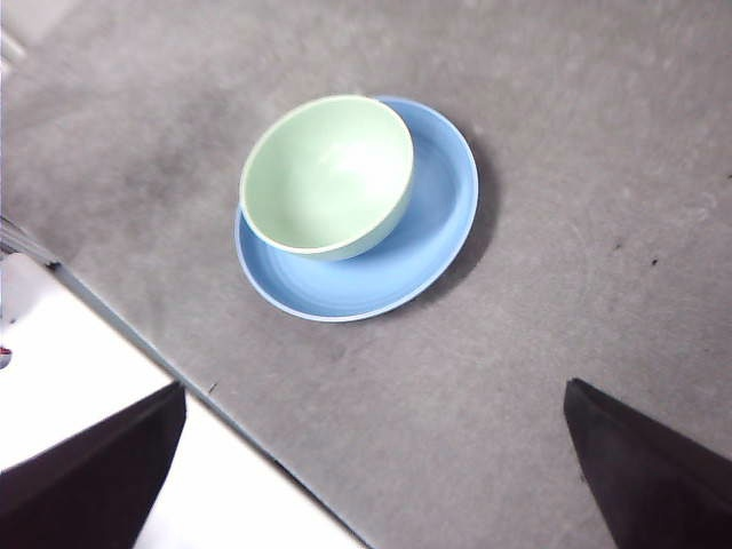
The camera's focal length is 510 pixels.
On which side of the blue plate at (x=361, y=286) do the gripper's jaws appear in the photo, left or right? right
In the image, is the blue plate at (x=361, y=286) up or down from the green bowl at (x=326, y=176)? down
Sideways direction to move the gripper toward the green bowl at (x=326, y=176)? left
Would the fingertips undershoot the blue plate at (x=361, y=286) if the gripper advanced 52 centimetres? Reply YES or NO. NO
